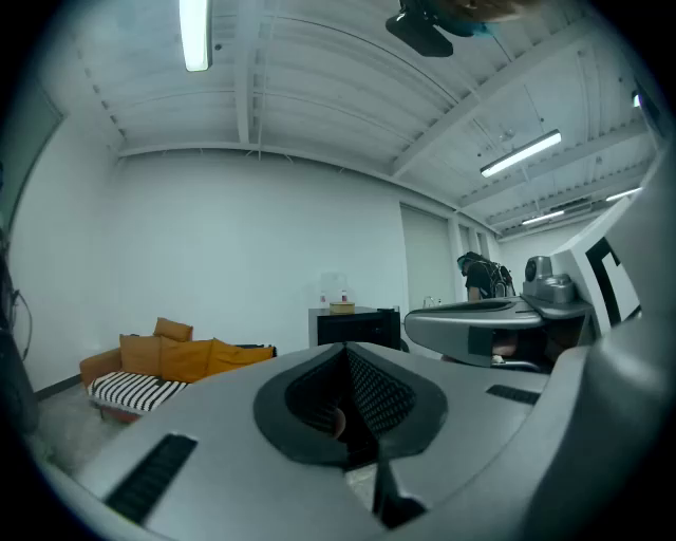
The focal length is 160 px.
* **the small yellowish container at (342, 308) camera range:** 30.0in
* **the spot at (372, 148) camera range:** 64.6in
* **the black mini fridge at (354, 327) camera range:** 29.1in
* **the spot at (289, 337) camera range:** 55.3in
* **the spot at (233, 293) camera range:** 49.9in
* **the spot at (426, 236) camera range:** 96.7in
